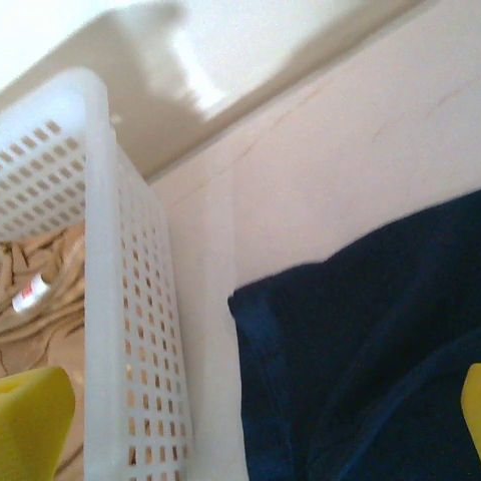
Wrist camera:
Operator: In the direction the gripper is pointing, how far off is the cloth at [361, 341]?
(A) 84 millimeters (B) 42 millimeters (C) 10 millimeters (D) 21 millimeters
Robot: A
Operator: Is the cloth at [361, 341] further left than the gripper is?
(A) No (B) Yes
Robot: A
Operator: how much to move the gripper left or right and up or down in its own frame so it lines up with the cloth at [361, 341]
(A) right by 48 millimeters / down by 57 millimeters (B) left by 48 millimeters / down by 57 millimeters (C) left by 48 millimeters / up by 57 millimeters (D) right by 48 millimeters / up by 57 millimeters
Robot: A
